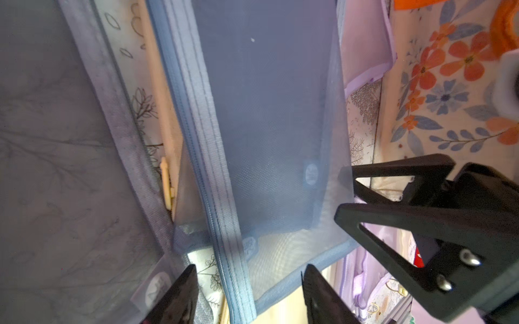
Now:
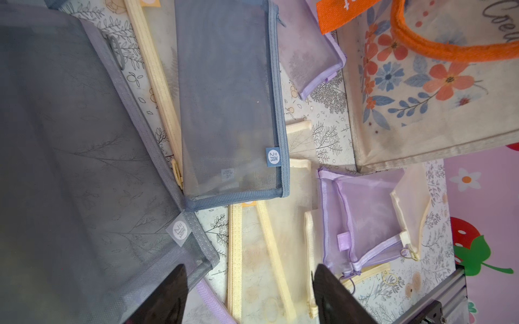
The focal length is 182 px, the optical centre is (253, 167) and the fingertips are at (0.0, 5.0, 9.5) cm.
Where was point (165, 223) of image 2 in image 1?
[131, 266]
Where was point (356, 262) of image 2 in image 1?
[364, 308]
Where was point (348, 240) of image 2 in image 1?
[361, 283]
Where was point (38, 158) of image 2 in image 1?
out of view
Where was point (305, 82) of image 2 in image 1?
[350, 76]
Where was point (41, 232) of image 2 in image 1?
out of view
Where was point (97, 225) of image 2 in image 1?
out of view
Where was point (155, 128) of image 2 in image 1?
[133, 87]
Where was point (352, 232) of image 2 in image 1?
[366, 272]
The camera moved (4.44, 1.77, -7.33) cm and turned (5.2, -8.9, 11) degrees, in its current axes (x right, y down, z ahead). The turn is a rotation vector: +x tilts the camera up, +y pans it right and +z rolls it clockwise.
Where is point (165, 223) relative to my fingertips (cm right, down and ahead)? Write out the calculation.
Same point in image 1: (131, 266)
Lens distortion: small
Without the rotation = (131, 266) rotated by (-5.2, 8.9, -11) degrees = (184, 298)
Shift in y = 298 - 223 = 75 px
Pixels from centre = 298 - 167 = 131 px
Depth = (focal length × move down - pixels from centre × move ahead) / shift = (182 × 1.77 - 131 × (-7.33)) / 75 = (322.14 - (-960.23)) / 75 = 1282.37 / 75 = 17.1 cm
Right of the camera ≈ -8.2 cm
Down from the camera ≈ 4.9 cm
Offset = (right, down, depth) - fingertips = (-8.2, 4.9, 17.1) - (0.0, 5.0, 9.5) = (-8.2, -0.1, 7.6) cm
Would closing now pinch that exact spot? no
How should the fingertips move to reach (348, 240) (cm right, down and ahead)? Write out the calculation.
Same point in image 1: (361, 283)
Lens distortion: small
Without the rotation = (361, 283) rotated by (-5.2, 8.9, -11) degrees = (440, 294)
Shift in x = 440 - 348 = 92 px
Pixels from centre = 440 - 253 = 187 px
Depth = (focal length × move right - pixels from centre × move ahead) / shift = (182 × 4.44 - 187 × (-7.33)) / 92 = (808.08 - (-1370.71)) / 92 = 2178.79 / 92 = 23.7 cm
Right of the camera ≈ 12.4 cm
Down from the camera ≈ 8.9 cm
Offset = (right, down, depth) - fingertips = (12.4, 8.9, 23.7) - (0.0, 5.0, 9.5) = (12.4, 3.9, 14.2) cm
Would closing now pinch that exact spot? no
